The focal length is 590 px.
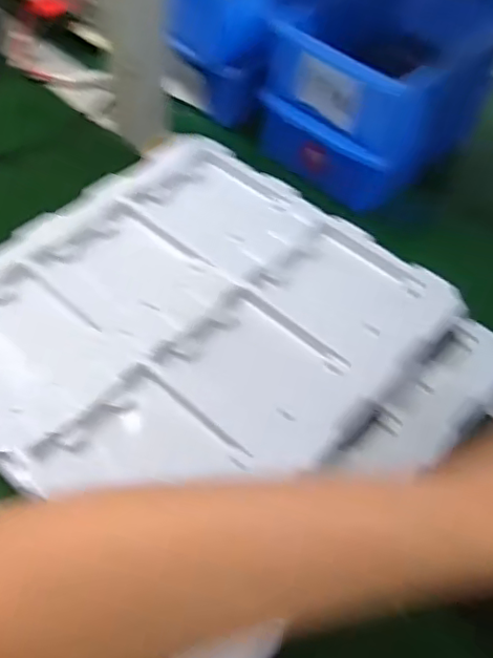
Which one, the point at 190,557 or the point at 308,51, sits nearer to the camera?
the point at 190,557

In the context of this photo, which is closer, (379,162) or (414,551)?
(414,551)

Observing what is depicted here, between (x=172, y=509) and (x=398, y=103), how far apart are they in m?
0.402

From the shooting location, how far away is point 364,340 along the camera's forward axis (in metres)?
0.425

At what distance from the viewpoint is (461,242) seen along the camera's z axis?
686mm

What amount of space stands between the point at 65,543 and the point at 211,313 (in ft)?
0.758

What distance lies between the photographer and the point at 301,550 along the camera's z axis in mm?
225

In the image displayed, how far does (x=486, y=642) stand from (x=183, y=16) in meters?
0.540

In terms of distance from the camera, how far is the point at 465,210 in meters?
0.680

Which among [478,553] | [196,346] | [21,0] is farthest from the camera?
[21,0]

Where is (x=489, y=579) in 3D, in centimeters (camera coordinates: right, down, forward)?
(8.0, 8.3, 19.6)

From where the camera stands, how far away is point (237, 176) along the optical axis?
53.3cm

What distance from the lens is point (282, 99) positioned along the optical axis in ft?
1.814

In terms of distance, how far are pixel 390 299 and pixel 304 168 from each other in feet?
0.615

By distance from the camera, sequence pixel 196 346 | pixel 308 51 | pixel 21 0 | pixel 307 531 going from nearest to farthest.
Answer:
pixel 307 531 → pixel 196 346 → pixel 308 51 → pixel 21 0

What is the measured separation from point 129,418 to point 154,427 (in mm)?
17

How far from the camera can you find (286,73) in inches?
21.25

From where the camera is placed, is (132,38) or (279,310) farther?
(132,38)

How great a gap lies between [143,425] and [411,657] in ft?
0.687

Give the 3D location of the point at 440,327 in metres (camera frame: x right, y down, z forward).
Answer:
(0.138, 0.000, 0.439)

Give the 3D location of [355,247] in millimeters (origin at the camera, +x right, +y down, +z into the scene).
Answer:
(85, -64, 484)

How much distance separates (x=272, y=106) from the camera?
0.561 m

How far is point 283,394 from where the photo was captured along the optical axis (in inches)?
15.62
